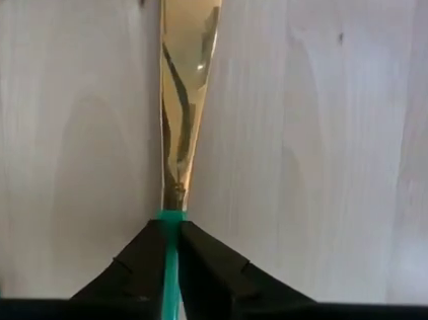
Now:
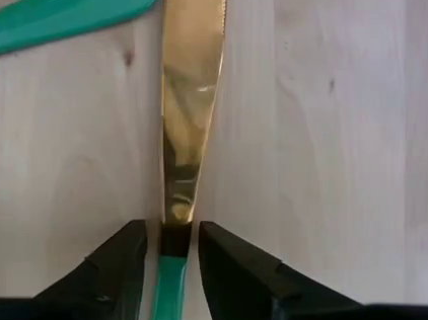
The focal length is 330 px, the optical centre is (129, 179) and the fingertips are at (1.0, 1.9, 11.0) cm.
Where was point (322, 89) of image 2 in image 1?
[330, 42]
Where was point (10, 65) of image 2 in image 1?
out of view
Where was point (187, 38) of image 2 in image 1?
out of view
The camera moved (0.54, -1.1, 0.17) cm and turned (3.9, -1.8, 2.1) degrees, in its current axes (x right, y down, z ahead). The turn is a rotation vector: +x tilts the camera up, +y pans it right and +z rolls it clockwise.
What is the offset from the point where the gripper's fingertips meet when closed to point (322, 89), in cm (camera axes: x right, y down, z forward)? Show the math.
In image 1: (330, 42)
Lens distortion: small
Without the rotation = (330, 42) rotated by (-3.9, 1.8, -2.1) degrees = (334, 58)
Shift in y = 58 - 89 = -31 px
Pixels from centre = 58 - 179 = -121 px
Depth = (focal length * move down - pixels from centre * move ahead) / shift = (330 * (-1.1) - (-121) * 0.17) / (-31) = (-363 - (-20.57)) / (-31) = -342.43 / (-31) = 11.0 cm
Right of the camera = (x - centre x) * depth / focal length = (322 - 129) * 11.0 / 330 = 6.4 cm
Down from the camera = (y - centre y) * depth / focal length = (89 - 179) * 11.0 / 330 = -3.0 cm
Offset = (right, down, depth) - fingertips = (6.4, -3.0, 11.0) - (1.0, 1.9, 11.0) = (5.4, -4.9, 0.0) cm
Would the fingertips close on that exact spot? no
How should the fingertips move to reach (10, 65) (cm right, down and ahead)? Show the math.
In image 1: out of view, so can't triangulate
Depth by eye ≈ 9.5 cm
Right of the camera = (x - centre x) * depth / focal length = (10 - 129) * 9.5 / 330 = -3.4 cm
Down from the camera = (y - centre y) * depth / focal length = (65 - 179) * 9.5 / 330 = -3.3 cm
Offset = (right, down, depth) - fingertips = (-3.4, -3.3, 9.5) - (1.0, 1.9, 11.0) = (-4.4, -5.2, -1.5) cm
Would the fingertips close on that exact spot? no
